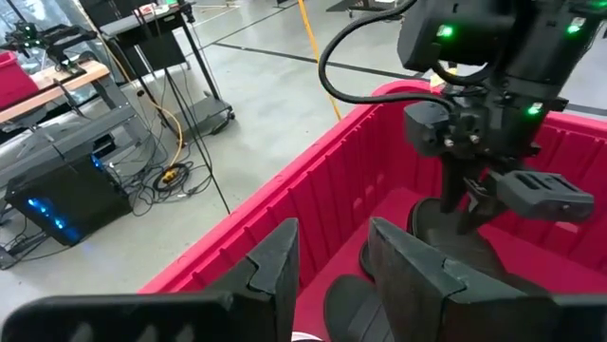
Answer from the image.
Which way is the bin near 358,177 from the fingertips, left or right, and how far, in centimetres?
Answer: 6.5 cm to the right
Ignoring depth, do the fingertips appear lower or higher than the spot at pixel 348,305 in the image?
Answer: higher
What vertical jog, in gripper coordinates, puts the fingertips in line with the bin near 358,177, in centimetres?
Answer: 10.1 cm down
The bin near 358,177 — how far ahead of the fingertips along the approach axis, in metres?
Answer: approximately 0.321 m
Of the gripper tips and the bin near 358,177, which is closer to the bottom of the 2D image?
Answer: the gripper tips
